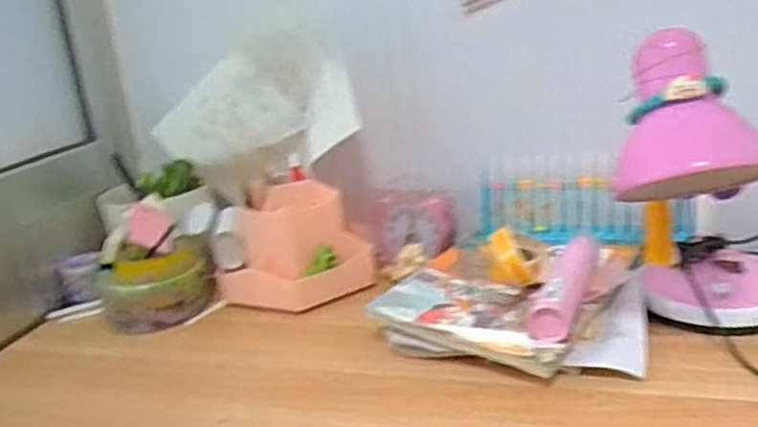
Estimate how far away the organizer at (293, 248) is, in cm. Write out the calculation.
Edge pixels: (218, 278), (375, 278)
Actual size ≈ 17.5 cm
Size in the image = 375 - 218 = 157 px
Focal length ≈ 690 px
Distance = focal length · actual size / size in the image = 690 · 17.5 / 157 = 76.9 cm
